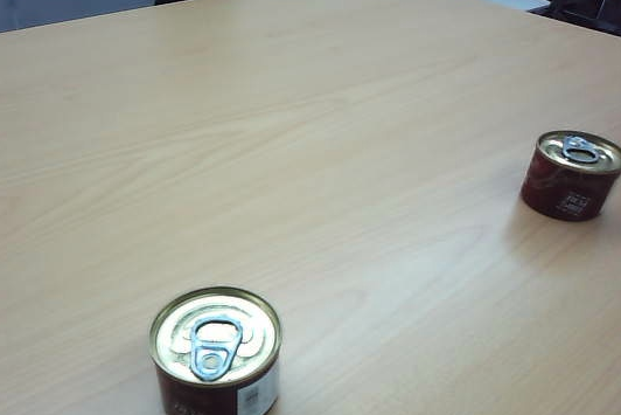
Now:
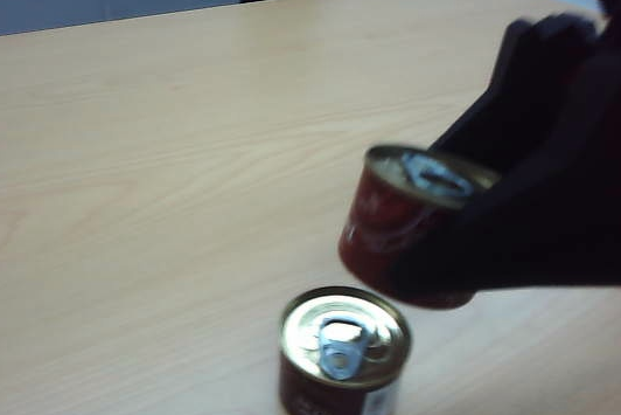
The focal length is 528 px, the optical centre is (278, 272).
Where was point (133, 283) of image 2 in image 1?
[14, 303]
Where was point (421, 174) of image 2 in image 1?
moved
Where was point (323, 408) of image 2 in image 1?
[198, 410]
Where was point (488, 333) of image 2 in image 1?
[370, 318]
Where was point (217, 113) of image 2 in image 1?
[110, 121]
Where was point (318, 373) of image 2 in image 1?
[189, 376]
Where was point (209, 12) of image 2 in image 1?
[105, 17]
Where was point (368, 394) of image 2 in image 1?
[239, 391]
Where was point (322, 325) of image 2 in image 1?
[197, 327]
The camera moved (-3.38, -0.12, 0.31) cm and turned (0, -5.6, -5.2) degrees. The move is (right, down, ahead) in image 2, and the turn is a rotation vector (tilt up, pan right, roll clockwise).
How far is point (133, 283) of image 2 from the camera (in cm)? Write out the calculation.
Match in image 1: (14, 303)
Lens distortion: small
Corrected for the turn = (14, 303) rotated by (0, 5.6, 5.2) degrees = (74, 281)
Parallax in x = 74 - 133 = -59 px
Pixels from centre = 74 - 278 = -204 px
Depth = (focal length · move right - pixels from centre · move ahead) / parallax = (528 · (-3.38) - (-204) · 0.31) / (-59) = (-1784.64 - (-63.24)) / (-59) = -1721.4 / (-59) = 29.2 cm
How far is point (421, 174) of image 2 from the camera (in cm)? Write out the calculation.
Match in image 1: it moved, so can't triangulate
Depth ≈ 18.5 cm
